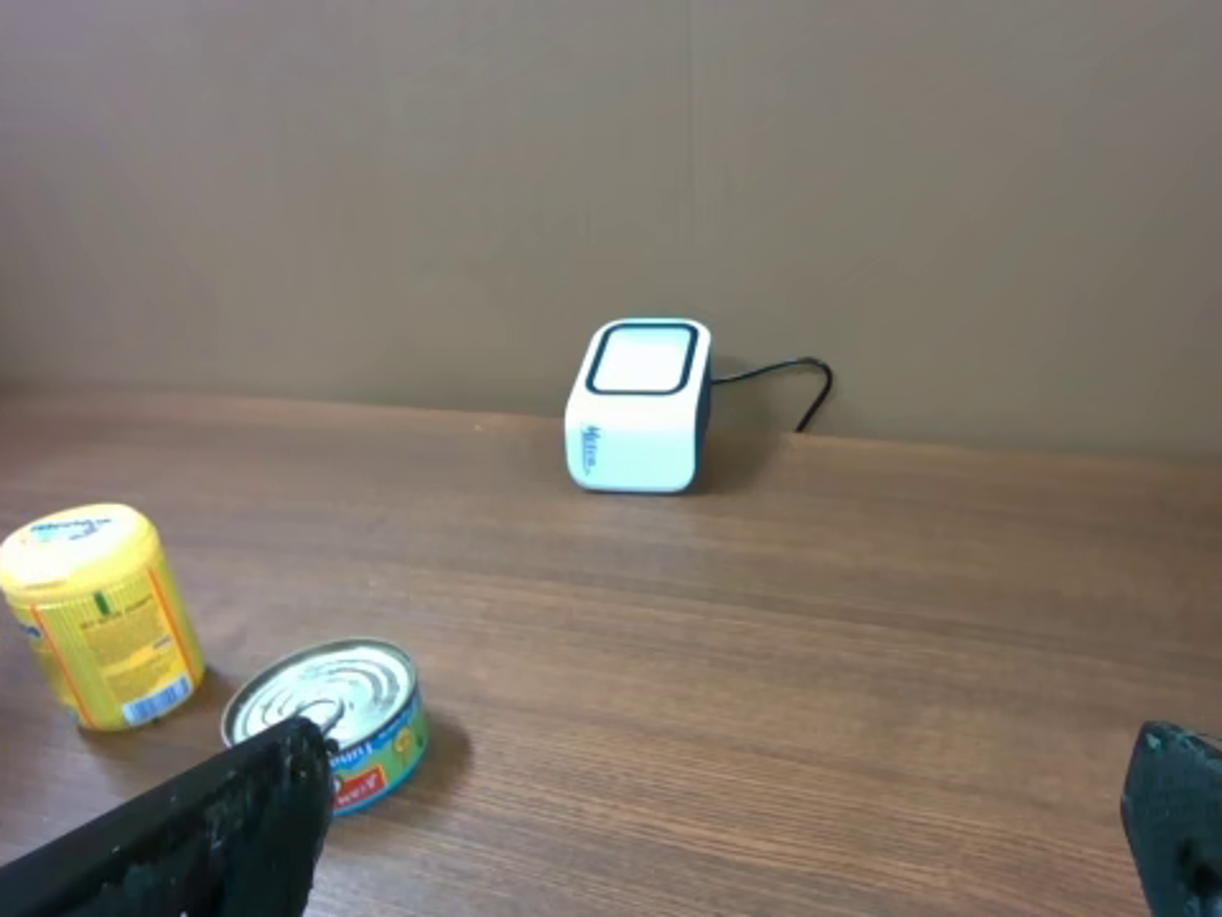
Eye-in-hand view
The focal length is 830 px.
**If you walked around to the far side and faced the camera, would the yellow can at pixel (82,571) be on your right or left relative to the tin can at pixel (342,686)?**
right

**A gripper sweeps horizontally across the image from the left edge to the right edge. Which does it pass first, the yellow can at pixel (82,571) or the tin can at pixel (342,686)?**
the yellow can

